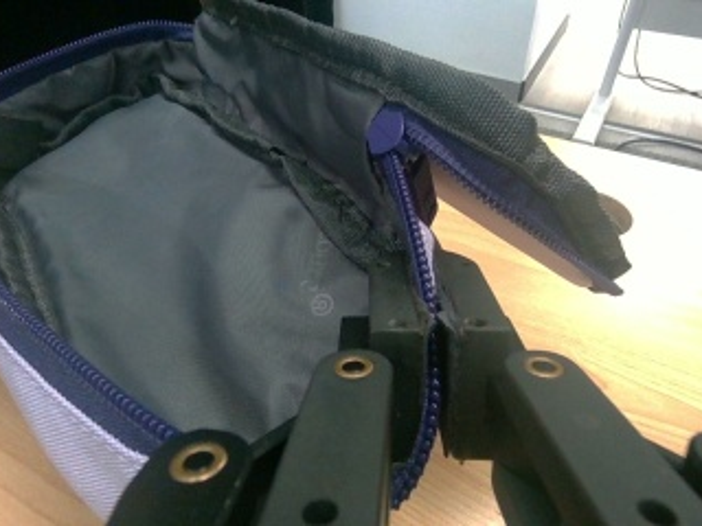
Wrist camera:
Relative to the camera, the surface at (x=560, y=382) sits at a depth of 2.5 inches.
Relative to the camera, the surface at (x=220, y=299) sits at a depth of 6.1 inches.
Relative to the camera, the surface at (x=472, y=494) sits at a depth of 7.6 inches.
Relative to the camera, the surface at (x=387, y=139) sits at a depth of 4.6 inches.
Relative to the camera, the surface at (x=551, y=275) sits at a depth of 10.8 inches.
